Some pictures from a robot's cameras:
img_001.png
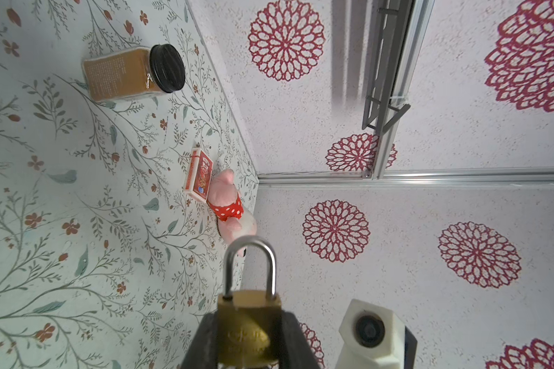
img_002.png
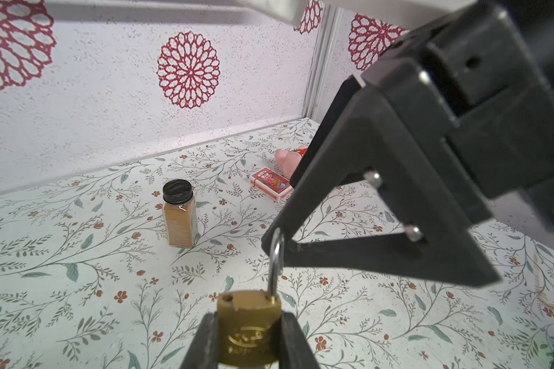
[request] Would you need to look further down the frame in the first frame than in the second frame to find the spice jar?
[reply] no
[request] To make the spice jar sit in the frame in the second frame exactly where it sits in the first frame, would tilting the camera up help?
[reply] no
